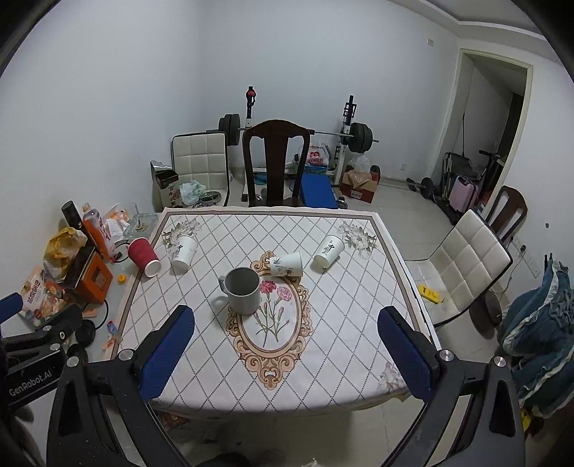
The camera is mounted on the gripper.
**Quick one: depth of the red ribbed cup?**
55.1 cm

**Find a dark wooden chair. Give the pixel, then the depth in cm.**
column 276, row 161, 132.5 cm

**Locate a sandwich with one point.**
I'd need a view that shows the sandwich, and this one doesn't.

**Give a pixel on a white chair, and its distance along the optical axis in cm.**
column 466, row 262, 84.4 cm

